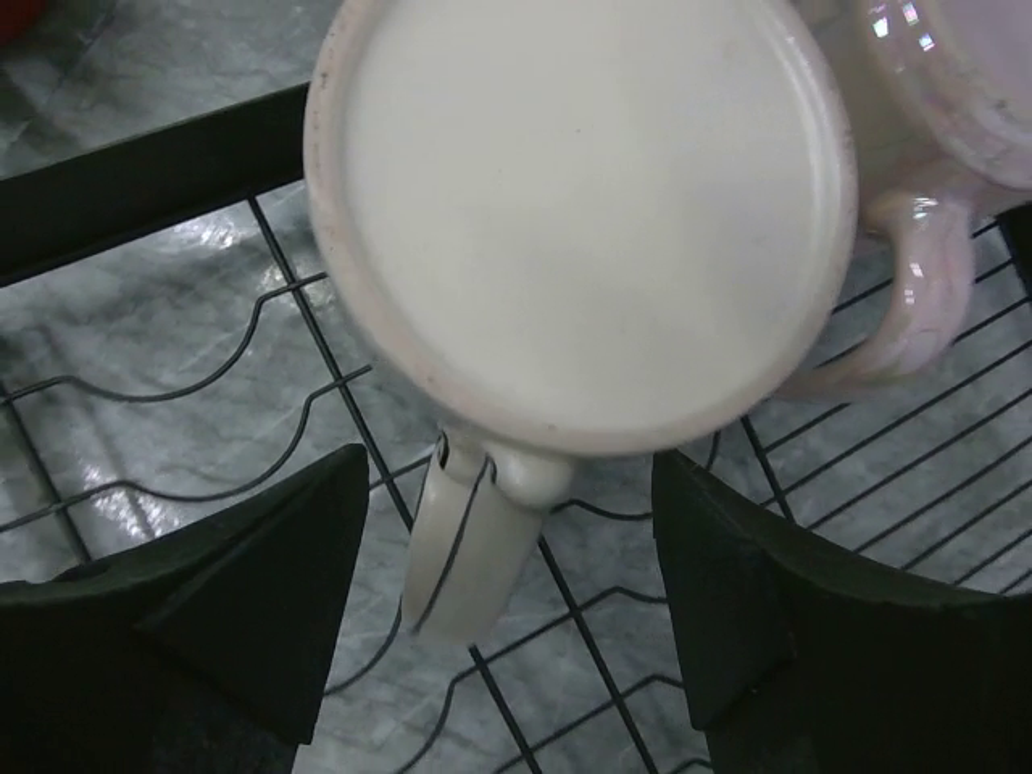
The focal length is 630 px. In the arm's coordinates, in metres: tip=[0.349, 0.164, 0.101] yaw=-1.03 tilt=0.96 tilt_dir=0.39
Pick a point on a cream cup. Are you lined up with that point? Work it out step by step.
Cream cup: pixel (581, 212)
Going straight down, the gripper lands at: (506, 462)
Gap right in the picture ≈ 0.006 m
Gap up in the picture ≈ 0.047 m
Picture right, in the arm's axes = (cos(yaw), sin(yaw)) = (cos(-1.03), sin(-1.03)) = (0.515, -0.857)
Picture up, in the arm's axes = (-sin(yaw), cos(yaw)) = (0.857, 0.515)
Move = gap right × picture right + gap up × picture up = 0.006 × (0.515, -0.857) + 0.047 × (0.857, 0.515) = (0.043, 0.019) m
New position = tip + move = (0.349, 0.164) + (0.043, 0.019) = (0.392, 0.183) m
Distance to move = √(0.043² + 0.019²) = 0.047 m
Lined up (within 0.02 m)? 0.047 ≥ 0.02, so no
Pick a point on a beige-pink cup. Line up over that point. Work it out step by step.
Beige-pink cup: pixel (936, 97)
Going straight down, the gripper lands at: (506, 462)
Gap right in the picture ≈ 0.078 m
Gap up in the picture ≈ 0.073 m
Picture right, in the arm's axes = (cos(yaw), sin(yaw)) = (cos(-1.03), sin(-1.03)) = (0.515, -0.857)
Picture up, in the arm's axes = (-sin(yaw), cos(yaw)) = (0.857, 0.515)
Move = gap right × picture right + gap up × picture up = 0.078 × (0.515, -0.857) + 0.073 × (0.857, 0.515) = (0.103, -0.029) m
New position = tip + move = (0.349, 0.164) + (0.103, -0.029) = (0.452, 0.135) m
Distance to move = √(0.103² + (-0.029)²) = 0.107 m
Lined up before the move (within 0.02 m)? 0.107 ≥ 0.02, so no
